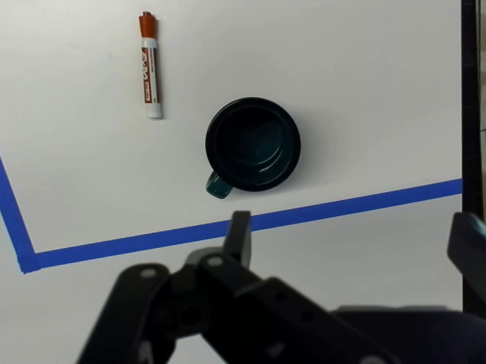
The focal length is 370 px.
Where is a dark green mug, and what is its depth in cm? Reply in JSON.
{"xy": [252, 144], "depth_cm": 48.1}
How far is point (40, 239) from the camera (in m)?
0.495
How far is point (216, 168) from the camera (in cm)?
40.5
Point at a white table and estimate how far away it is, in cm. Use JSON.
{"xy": [383, 101], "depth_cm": 49.5}
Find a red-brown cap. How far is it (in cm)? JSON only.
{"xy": [148, 25], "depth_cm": 42.7}
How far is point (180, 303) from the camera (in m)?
0.111
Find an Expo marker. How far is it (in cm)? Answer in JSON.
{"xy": [150, 71], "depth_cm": 43.9}
